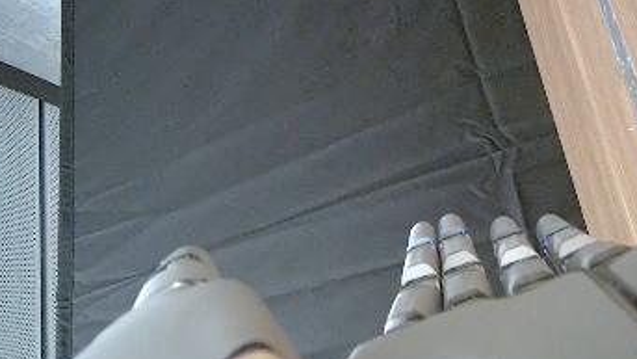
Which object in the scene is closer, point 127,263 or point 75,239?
point 127,263

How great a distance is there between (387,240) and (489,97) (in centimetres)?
24.0

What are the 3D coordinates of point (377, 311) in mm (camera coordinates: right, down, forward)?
(85, 169, 566)

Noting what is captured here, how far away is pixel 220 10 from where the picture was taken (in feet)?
2.741

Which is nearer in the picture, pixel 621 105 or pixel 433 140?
pixel 621 105

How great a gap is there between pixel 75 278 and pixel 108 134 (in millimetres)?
242

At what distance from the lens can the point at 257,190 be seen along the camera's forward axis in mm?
701

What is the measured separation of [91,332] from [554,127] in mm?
791

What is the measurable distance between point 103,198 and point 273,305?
0.397 meters

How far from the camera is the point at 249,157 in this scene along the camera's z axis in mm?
723

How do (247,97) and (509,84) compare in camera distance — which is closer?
(509,84)

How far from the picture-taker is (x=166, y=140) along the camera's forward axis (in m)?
0.812

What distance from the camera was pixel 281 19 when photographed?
765 mm

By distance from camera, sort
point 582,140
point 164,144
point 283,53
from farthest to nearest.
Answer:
point 164,144 > point 283,53 > point 582,140

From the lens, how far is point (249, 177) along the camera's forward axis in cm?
71.3

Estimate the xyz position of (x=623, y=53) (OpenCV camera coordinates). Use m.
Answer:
(0.220, -0.085, 0.263)

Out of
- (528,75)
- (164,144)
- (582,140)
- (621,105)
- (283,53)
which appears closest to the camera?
(621,105)

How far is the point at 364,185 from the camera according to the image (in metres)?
0.617

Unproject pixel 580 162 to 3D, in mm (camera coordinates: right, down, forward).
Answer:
(304, -19, 430)

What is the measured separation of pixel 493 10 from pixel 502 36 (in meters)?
0.044

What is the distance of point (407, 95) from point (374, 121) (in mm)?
63

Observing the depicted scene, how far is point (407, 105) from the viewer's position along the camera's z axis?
2.024 ft

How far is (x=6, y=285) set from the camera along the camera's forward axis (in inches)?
58.13
